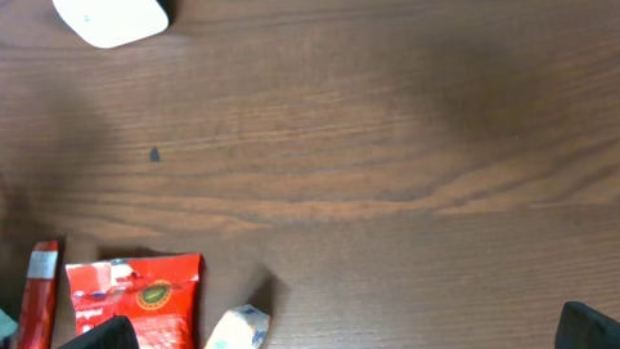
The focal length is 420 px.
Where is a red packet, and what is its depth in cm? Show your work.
Location: (39, 291)
Opposite edges: (22, 304), (54, 307)
Apparent size = √((54 − 22)² + (307 − 304)²) = 32 px
Real size ≈ 2.8 cm
Depth = focal length × real size / apparent size = 420 × 2.8 / 32 = 36.8 cm
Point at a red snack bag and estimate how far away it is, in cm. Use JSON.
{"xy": [136, 287], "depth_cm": 35.3}
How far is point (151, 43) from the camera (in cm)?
42.3
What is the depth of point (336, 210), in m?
0.36
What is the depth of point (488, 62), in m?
0.36
